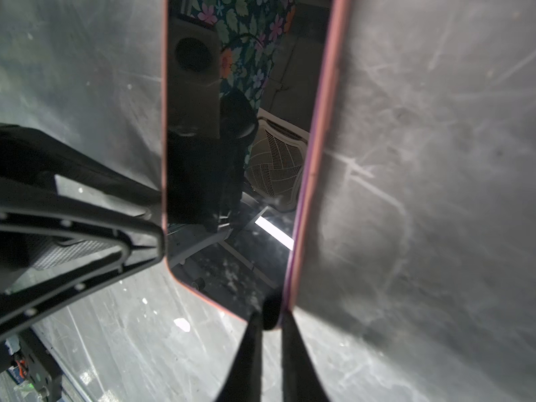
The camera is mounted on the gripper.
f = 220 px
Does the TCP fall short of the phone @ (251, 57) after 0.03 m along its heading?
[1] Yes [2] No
[1] Yes
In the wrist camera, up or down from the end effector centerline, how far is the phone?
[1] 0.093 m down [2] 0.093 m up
[2] 0.093 m up
